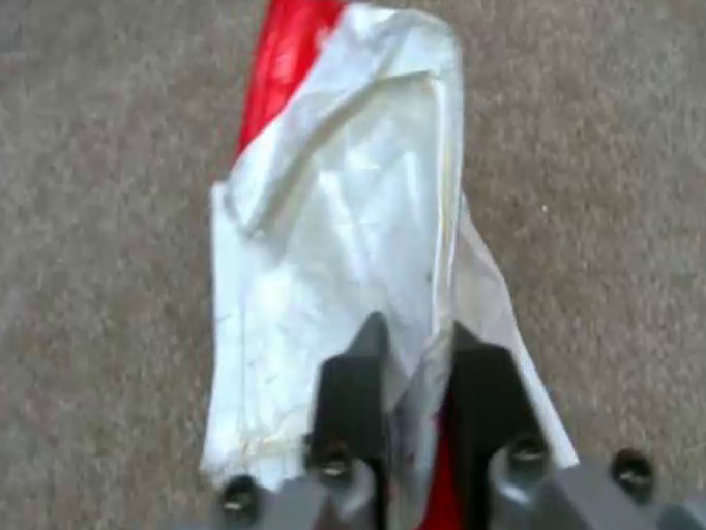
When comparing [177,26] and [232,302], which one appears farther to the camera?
[177,26]

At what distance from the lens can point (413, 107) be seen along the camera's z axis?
0.464ft

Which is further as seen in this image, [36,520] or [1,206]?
[1,206]

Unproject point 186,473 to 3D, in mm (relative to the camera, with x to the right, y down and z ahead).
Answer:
(-44, 41, 135)

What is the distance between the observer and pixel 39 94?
0.20 m

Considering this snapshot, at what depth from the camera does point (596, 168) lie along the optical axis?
0.17m

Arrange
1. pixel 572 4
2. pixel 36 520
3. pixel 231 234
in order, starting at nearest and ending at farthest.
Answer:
1. pixel 36 520
2. pixel 231 234
3. pixel 572 4

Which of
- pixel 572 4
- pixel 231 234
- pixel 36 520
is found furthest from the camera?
pixel 572 4

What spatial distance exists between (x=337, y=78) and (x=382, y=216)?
0.04 meters

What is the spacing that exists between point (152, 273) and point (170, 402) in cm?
3.4

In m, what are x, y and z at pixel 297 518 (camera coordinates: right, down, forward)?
(-0.008, 0.028, 0.075)

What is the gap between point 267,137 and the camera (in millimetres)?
158

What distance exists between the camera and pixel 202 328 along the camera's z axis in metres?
0.15

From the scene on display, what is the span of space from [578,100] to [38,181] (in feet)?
0.62

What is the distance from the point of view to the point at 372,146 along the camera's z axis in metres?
0.15

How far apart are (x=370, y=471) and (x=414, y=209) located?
6.1 centimetres

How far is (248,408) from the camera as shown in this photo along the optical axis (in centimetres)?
14.1

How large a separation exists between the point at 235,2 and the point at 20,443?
0.14 m

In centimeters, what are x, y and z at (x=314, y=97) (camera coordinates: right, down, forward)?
(-1.1, -3.7, 15.3)

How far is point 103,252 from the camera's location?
16.4cm

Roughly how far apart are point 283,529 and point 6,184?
157 mm

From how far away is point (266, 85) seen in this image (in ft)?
0.53

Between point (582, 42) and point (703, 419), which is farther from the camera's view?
point (582, 42)
